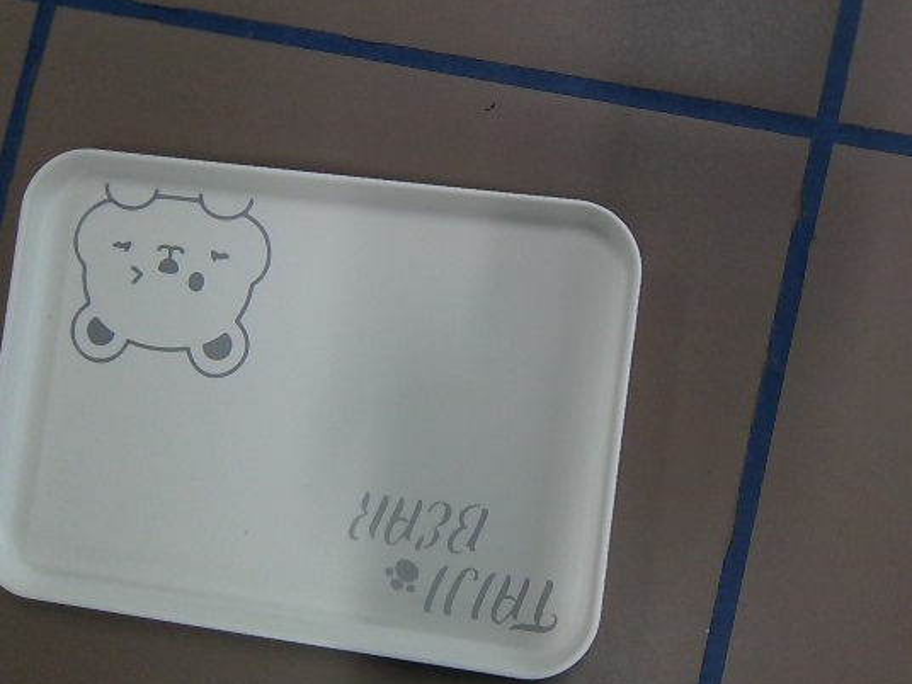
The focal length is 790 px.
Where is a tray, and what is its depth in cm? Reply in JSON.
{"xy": [312, 409], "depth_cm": 38.5}
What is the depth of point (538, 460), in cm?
37.5
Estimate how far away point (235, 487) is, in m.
0.386
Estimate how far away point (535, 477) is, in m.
0.375
